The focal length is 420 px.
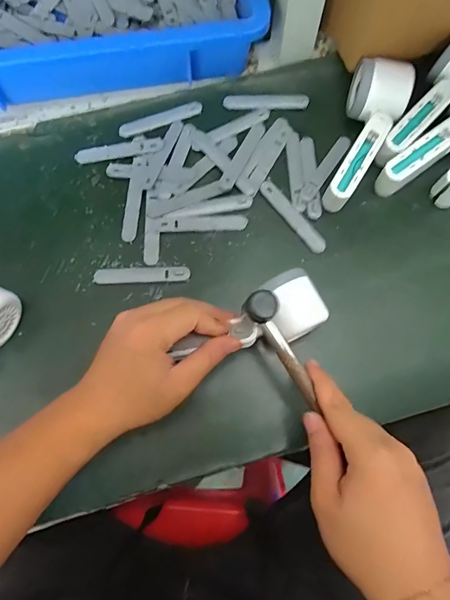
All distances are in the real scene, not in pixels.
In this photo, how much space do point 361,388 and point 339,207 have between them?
188mm

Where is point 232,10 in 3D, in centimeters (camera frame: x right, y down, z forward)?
(0.8, -33.5, 48.8)

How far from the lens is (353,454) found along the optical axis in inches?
11.47

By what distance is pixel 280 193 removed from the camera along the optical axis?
45.2 cm

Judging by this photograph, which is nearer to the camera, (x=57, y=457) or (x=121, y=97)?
(x=57, y=457)

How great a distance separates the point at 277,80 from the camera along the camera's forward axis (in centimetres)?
48.8

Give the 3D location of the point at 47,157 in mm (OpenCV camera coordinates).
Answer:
(-198, -159, 469)

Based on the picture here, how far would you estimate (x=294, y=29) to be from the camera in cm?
44.3

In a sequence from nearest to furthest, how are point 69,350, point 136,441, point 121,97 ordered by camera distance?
point 136,441, point 69,350, point 121,97

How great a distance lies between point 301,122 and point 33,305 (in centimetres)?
35.2

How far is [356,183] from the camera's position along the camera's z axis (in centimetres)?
41.6

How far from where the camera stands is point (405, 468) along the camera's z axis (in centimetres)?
28.7

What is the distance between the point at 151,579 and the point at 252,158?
43.7 cm

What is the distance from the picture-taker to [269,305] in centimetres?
31.8

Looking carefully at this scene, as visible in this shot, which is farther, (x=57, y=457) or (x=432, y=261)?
(x=432, y=261)

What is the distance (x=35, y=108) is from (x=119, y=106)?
0.10 m

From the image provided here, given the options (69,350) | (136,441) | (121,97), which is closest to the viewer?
(136,441)

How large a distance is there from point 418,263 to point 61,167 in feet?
1.29

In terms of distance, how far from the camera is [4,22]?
1.602 feet

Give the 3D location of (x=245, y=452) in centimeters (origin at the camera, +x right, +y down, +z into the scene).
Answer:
(1.9, 14.1, 39.1)

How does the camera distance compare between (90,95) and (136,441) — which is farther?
(90,95)

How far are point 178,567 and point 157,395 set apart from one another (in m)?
0.20

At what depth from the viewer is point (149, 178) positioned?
1.471 feet
